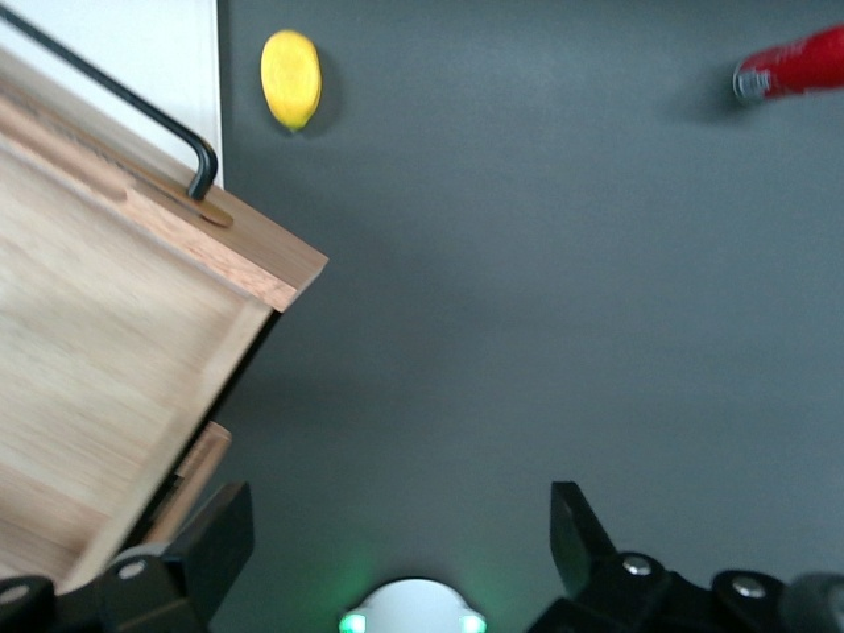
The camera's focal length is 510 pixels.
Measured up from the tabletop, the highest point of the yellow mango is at 1.4 inches.
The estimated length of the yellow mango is 3.5 inches.
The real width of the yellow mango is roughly 2.2 inches.
